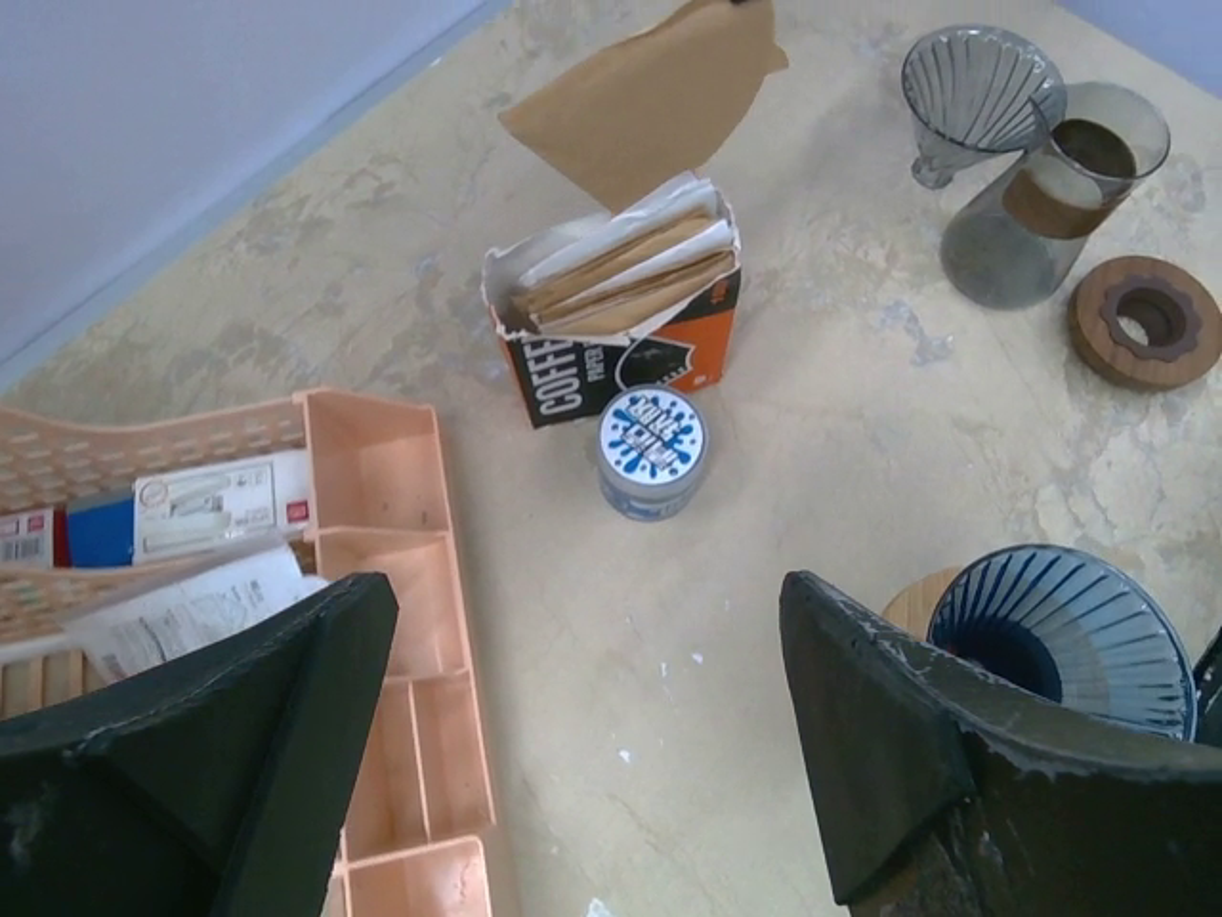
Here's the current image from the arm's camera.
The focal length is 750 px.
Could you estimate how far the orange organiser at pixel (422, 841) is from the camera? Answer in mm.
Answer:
about 357 millimeters
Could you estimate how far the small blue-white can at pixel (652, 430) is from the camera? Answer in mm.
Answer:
about 428 millimeters
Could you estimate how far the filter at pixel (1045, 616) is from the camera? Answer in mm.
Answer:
about 303 millimeters
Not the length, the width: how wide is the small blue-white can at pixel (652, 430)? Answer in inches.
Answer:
about 2.4 inches
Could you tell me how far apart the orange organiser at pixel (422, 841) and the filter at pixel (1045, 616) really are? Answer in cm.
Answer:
about 30.1 centimeters
